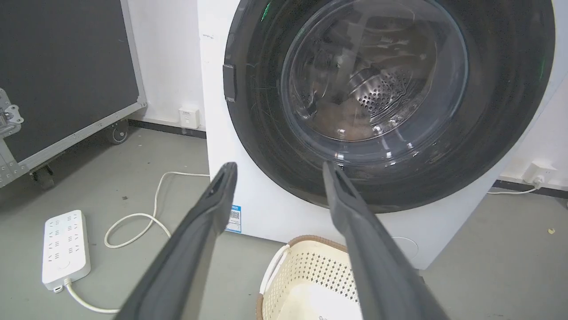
| depth margin the black wheeled case at pixel (67, 67) over pixel (237, 292) (mm) | 166 |
| pixel (230, 273) depth from viewpoint (mm) | 570 |
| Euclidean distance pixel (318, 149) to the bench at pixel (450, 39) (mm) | not in the image |
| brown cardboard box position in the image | not found |
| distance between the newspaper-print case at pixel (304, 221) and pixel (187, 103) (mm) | not in frame |
